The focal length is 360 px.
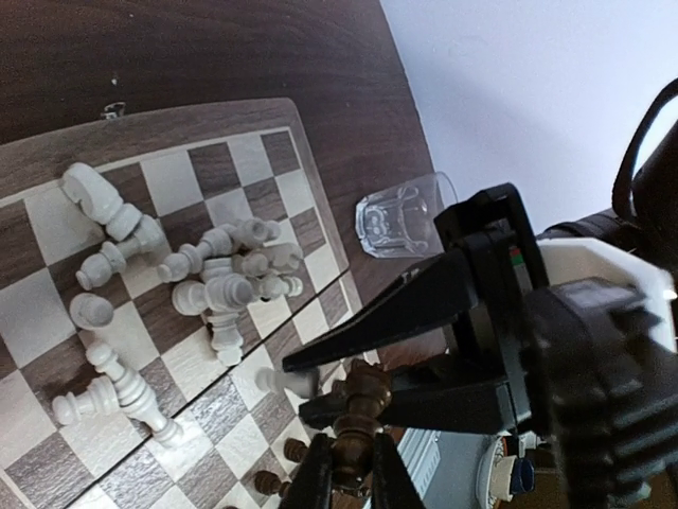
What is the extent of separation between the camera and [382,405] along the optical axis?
11.3cm

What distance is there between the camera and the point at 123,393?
118 mm

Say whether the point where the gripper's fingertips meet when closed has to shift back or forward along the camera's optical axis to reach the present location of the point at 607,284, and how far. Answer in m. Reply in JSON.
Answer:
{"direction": "back", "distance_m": 0.033}

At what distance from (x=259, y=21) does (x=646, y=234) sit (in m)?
0.324

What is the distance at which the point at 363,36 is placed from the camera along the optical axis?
1.442ft

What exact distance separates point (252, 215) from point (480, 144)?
516 mm

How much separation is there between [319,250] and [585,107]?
21.44 inches

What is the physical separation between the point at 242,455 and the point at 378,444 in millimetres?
133

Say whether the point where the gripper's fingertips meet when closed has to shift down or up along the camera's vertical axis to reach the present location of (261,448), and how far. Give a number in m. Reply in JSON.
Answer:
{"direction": "down", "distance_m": 0.057}

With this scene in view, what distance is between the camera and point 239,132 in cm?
20.7

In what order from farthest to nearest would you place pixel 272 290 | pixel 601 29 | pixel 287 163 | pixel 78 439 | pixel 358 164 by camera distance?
1. pixel 601 29
2. pixel 358 164
3. pixel 287 163
4. pixel 272 290
5. pixel 78 439

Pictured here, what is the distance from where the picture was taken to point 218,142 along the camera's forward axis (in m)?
0.193

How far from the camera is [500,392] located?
0.109 m

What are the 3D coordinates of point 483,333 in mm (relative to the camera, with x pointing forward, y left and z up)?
(117, -47, -24)

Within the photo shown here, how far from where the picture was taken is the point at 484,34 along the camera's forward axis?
1.685ft

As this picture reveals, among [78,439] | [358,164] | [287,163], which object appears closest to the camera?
[78,439]

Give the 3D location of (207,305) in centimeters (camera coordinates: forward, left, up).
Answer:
(15.7, 6.6, -1.9)

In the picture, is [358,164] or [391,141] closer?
[358,164]

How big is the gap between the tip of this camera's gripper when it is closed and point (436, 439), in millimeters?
454

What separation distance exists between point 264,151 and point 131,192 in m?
0.101

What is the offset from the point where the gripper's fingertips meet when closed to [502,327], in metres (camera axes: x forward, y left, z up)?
(0.016, -0.049, 0.033)

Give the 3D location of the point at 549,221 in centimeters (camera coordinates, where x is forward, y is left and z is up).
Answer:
(57.9, -36.5, 8.0)

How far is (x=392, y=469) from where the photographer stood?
73mm

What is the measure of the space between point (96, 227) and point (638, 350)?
17.9 cm

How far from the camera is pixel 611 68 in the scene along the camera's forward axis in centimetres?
43.0

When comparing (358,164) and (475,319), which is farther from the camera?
(358,164)

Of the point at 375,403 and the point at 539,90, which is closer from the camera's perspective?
the point at 375,403
